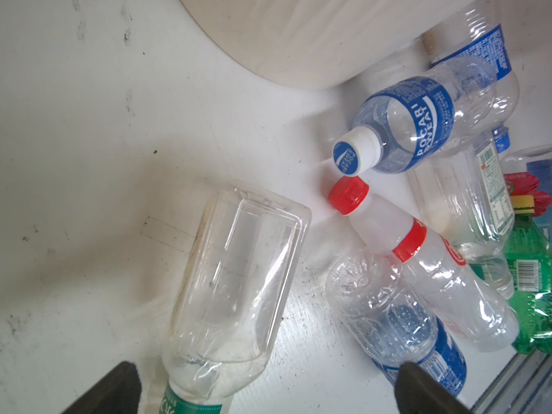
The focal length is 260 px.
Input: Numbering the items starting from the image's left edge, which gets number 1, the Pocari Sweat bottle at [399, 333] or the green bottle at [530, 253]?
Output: the Pocari Sweat bottle
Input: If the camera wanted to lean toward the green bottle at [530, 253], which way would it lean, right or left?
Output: right
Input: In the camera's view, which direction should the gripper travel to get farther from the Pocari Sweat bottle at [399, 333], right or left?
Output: left
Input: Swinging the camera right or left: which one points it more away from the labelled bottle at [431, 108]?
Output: left
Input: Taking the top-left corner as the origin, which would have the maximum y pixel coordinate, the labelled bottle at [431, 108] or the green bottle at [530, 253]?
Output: the green bottle
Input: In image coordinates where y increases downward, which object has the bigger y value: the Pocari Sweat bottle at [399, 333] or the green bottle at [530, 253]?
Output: the Pocari Sweat bottle
